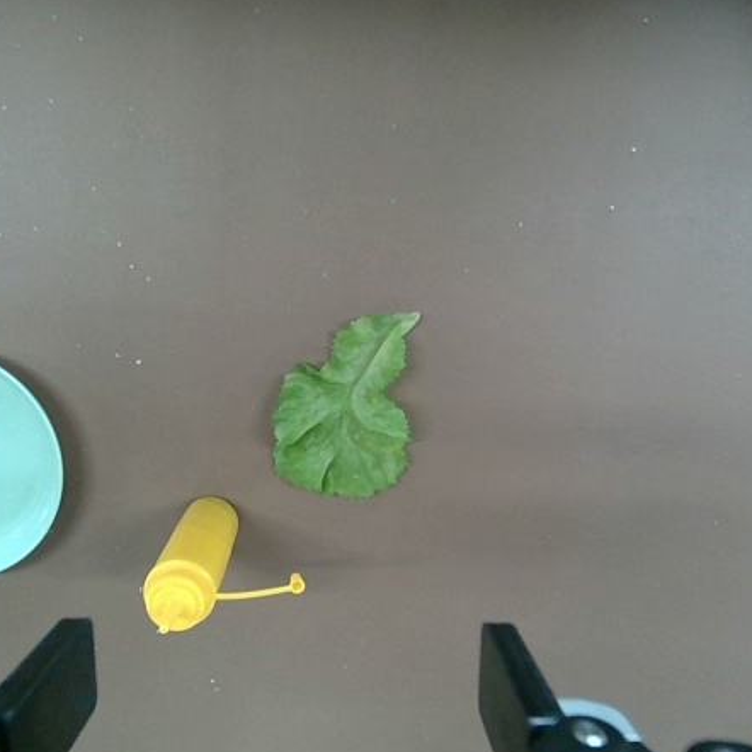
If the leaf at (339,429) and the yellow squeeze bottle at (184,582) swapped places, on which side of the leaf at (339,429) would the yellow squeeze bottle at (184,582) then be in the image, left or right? right
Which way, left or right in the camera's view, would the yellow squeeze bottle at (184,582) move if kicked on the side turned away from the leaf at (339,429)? right
